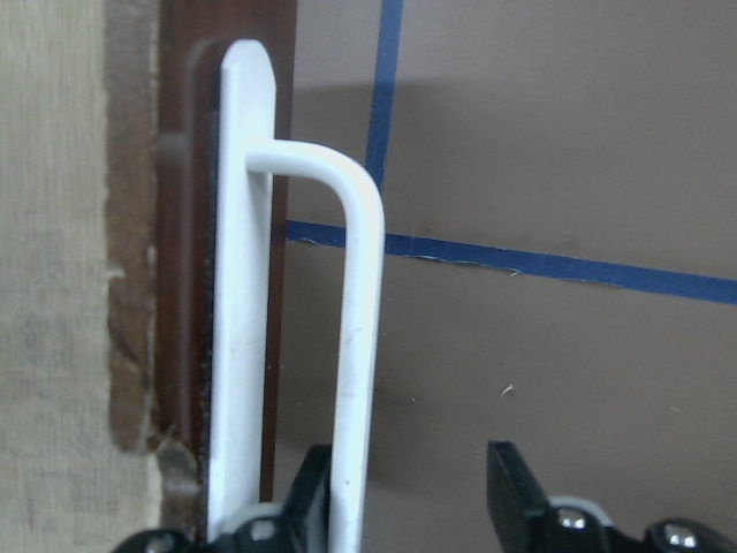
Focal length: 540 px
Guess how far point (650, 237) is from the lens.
218 millimeters.
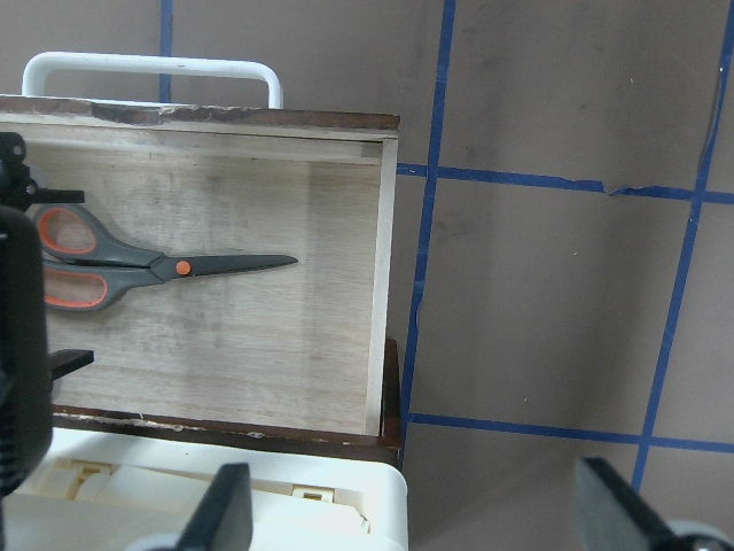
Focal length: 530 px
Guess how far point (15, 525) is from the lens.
235 millimeters.
